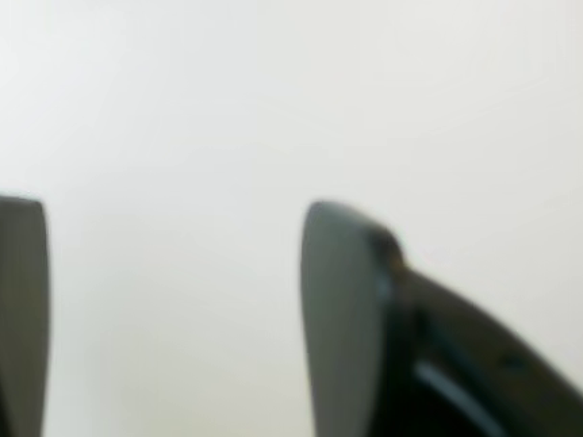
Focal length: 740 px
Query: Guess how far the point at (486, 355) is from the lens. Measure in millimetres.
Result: 82 mm.
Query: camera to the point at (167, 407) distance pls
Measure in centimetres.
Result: Close to 21.2 cm.
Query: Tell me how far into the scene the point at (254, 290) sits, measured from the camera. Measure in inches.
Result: I'd say 8.8 in.
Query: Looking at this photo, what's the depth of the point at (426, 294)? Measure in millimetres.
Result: That's 94 mm.
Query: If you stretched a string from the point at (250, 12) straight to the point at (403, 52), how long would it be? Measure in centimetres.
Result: Approximately 4.9 cm.
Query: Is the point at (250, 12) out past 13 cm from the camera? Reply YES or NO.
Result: YES
